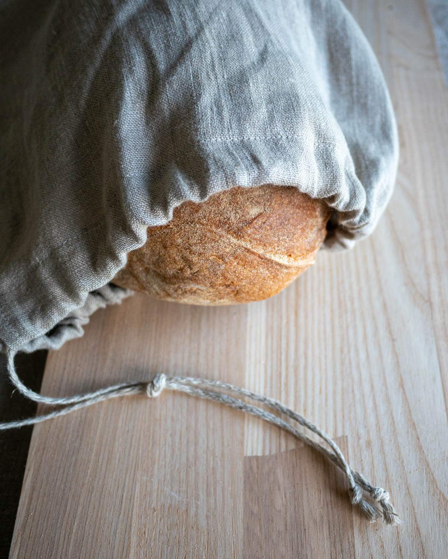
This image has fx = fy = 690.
Pick the nearer of the golden brown crust and point (407, 380). The golden brown crust.
What's the camera depth reading for point (331, 351)? 47.3 centimeters.
is the frayed cord end seen at (385, 506) closer than 27 centimeters to the camera No.
For point (183, 2) and point (415, 333), whose distance to the camera is larger? Point (415, 333).
need distance point (183, 2) to the golden brown crust seen at (229, 246) 14.3 centimeters.
From the frayed cord end seen at (385, 506), how far is point (407, 380)? 8.7 centimeters.
